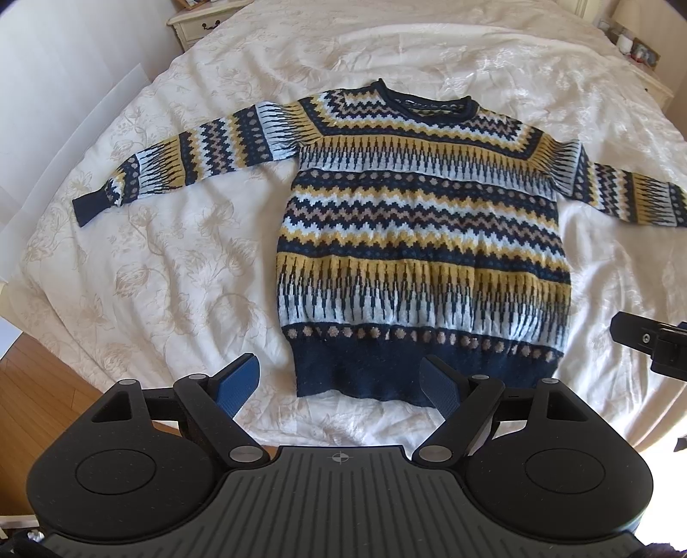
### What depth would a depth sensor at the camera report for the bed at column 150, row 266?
38.4 cm

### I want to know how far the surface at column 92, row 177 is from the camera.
43.2 cm

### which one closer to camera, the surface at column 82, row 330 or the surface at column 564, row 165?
the surface at column 82, row 330

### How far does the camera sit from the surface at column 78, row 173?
43.1 cm

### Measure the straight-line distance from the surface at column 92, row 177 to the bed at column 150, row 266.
26.9 cm

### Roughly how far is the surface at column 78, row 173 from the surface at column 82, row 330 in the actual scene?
32.5 cm

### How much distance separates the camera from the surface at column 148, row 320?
35.7 cm

